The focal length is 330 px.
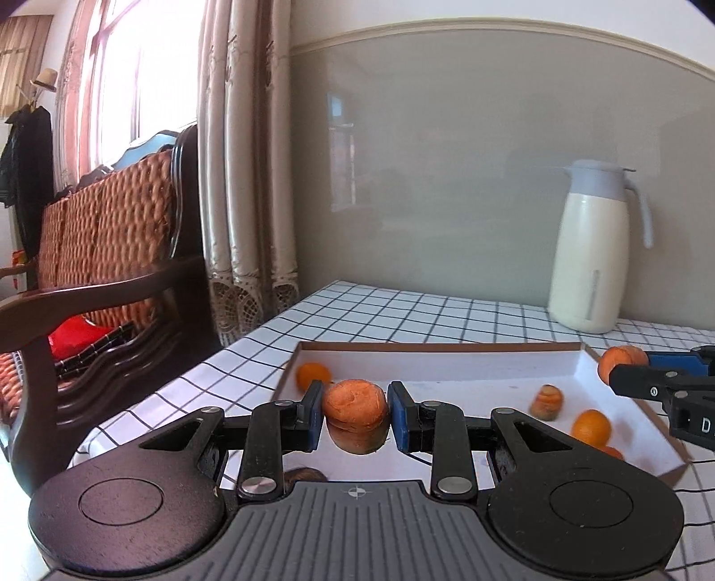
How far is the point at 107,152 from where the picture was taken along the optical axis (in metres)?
1.17

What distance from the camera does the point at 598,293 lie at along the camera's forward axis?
1.356 ft

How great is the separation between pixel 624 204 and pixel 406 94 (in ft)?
1.44

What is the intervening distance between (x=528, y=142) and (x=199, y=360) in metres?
0.85

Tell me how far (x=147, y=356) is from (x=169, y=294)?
149 mm

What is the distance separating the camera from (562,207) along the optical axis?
0.50m

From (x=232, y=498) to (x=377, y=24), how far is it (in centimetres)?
77.9

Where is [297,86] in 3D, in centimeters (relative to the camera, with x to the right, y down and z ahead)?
(-13.5, -49.5, 61.9)

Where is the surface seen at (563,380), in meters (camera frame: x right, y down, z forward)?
(0.238, 0.084, 0.328)

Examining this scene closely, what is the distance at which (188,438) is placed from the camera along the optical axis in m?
0.08

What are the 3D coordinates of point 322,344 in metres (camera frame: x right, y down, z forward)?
(-0.036, 0.037, 0.343)

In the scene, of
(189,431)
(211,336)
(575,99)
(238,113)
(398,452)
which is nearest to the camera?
(189,431)

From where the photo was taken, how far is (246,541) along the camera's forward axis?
0.144 feet

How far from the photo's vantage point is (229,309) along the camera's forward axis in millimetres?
678

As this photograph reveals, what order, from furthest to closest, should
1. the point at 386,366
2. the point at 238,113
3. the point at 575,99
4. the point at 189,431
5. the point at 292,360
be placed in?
the point at 238,113
the point at 575,99
the point at 386,366
the point at 292,360
the point at 189,431

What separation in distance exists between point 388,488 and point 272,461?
0.03 m

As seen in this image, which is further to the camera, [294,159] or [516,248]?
[294,159]

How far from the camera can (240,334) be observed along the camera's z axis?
2.247ft

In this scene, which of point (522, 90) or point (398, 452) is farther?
point (522, 90)

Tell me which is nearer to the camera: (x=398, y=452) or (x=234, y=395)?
(x=398, y=452)

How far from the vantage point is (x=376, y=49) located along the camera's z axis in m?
0.53

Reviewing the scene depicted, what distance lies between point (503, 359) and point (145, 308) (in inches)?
30.29

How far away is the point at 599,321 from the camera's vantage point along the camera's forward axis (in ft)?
1.39
